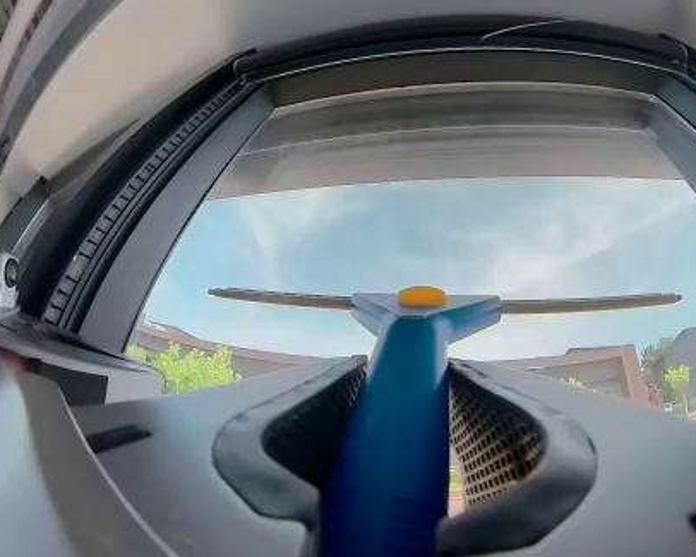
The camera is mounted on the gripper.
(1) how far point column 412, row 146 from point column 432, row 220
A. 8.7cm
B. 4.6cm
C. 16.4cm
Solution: C.
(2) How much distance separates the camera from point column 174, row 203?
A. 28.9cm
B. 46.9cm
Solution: A.
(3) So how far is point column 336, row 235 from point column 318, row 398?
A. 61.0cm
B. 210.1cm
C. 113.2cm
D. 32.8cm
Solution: D.
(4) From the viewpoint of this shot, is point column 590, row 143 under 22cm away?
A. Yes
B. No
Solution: B.
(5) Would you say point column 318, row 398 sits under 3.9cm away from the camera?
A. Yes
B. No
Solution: B.
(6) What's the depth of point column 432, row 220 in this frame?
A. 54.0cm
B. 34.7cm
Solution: B.
